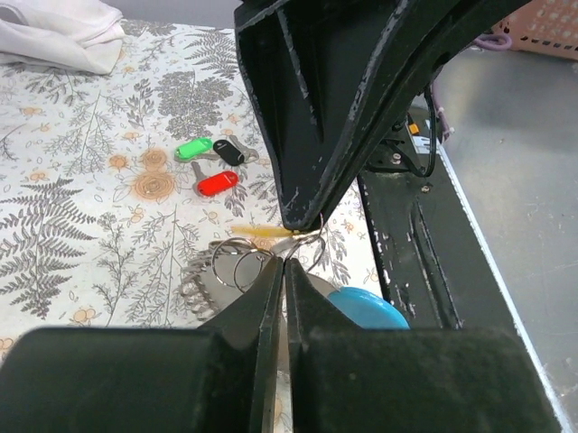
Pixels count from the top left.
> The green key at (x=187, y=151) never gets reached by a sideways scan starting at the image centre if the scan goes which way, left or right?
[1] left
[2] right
[2] right
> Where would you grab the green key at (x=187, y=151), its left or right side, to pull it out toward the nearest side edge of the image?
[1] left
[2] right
[1] left
